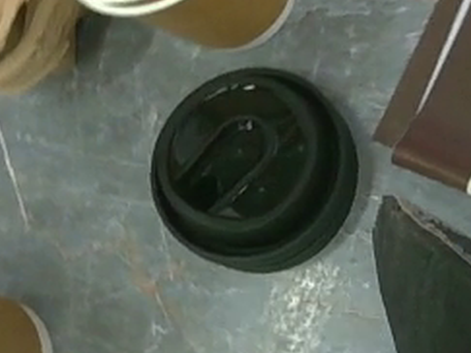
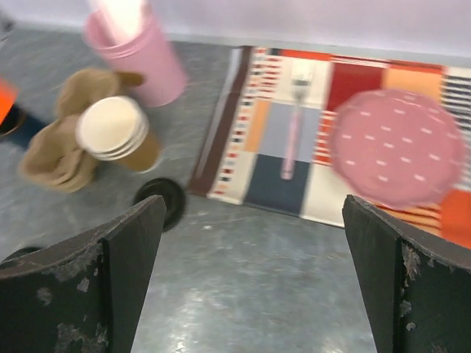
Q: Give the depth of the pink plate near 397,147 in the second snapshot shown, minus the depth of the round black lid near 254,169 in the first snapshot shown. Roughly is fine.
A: 17 cm
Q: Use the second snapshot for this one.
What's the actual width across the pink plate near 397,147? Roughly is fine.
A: roughly 19 cm
